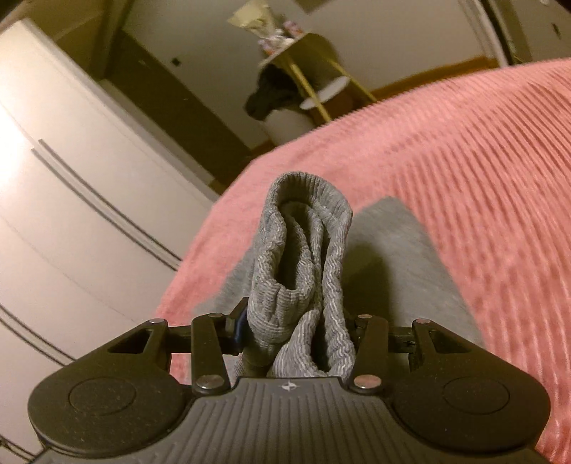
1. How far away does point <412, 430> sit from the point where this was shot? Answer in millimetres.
I'd estimate 41 mm.
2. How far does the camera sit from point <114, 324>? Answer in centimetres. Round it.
Around 111 cm.
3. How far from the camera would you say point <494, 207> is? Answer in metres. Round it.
I'd say 0.23 m.
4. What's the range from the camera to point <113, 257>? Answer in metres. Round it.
I'd estimate 1.15 m.
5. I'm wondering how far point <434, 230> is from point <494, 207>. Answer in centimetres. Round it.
Estimated: 8 cm.
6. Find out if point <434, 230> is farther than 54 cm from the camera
Nope.
